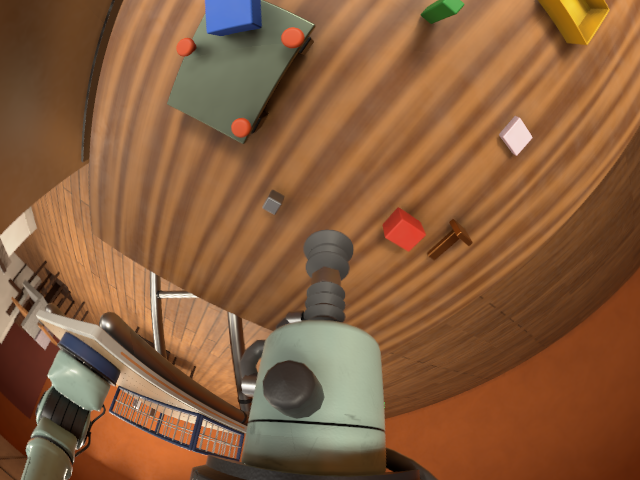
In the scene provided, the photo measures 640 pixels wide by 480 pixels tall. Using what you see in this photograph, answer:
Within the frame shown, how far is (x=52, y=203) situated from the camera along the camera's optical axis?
1.31 m

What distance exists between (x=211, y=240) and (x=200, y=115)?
24.0cm

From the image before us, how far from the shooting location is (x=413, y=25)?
8.04 inches

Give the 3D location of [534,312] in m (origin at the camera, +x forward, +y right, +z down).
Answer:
(1.720, 2.051, 0.693)

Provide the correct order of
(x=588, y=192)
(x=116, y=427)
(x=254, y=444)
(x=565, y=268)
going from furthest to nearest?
(x=116, y=427)
(x=565, y=268)
(x=588, y=192)
(x=254, y=444)

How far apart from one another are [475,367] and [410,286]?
3030mm

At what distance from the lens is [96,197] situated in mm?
383

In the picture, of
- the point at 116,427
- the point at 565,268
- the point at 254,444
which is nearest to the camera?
the point at 254,444

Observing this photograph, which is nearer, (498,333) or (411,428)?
(498,333)

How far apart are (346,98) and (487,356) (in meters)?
3.14

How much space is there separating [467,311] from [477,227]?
5.593 feet

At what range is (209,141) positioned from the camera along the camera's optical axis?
315 millimetres

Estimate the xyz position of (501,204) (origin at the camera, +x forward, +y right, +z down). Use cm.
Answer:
(33.8, 30.0, -5.9)

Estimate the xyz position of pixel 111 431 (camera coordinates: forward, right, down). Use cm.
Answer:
(260.7, -401.3, 368.6)

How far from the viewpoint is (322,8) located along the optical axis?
20.2 cm

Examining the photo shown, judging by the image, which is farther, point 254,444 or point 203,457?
point 203,457

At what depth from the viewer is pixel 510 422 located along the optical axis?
210.8 centimetres

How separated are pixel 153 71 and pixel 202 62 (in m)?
0.12

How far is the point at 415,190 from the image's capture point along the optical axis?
34.3 centimetres

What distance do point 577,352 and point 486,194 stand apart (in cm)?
373.3

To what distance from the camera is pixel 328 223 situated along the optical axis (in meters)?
0.39

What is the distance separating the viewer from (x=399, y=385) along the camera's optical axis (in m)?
2.73

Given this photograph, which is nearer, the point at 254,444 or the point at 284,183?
the point at 254,444
